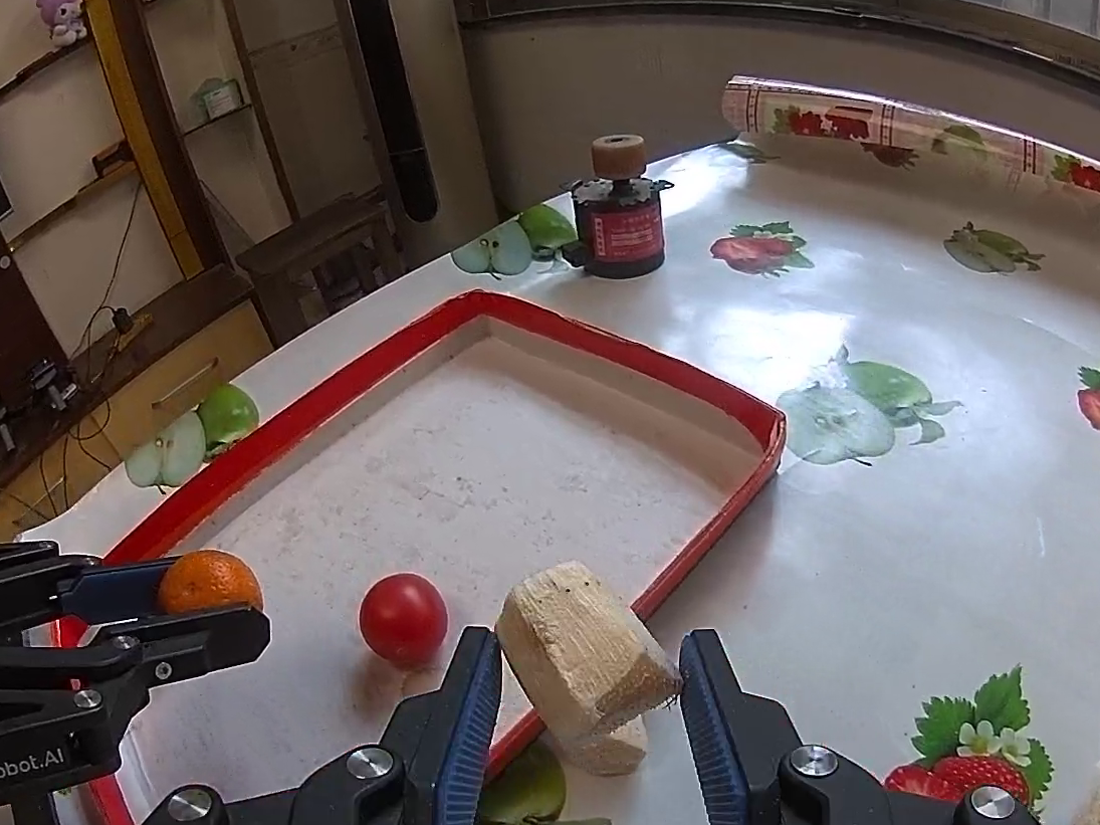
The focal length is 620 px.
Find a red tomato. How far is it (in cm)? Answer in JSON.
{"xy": [399, 617], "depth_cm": 19.9}
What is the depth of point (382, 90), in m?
1.501
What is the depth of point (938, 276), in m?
0.356
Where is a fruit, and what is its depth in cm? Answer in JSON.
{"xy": [204, 581], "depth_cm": 15.7}
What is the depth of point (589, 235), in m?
0.375
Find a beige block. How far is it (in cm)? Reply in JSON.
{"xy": [583, 657], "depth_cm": 10.5}
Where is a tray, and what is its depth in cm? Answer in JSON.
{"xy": [499, 440], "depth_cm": 28.9}
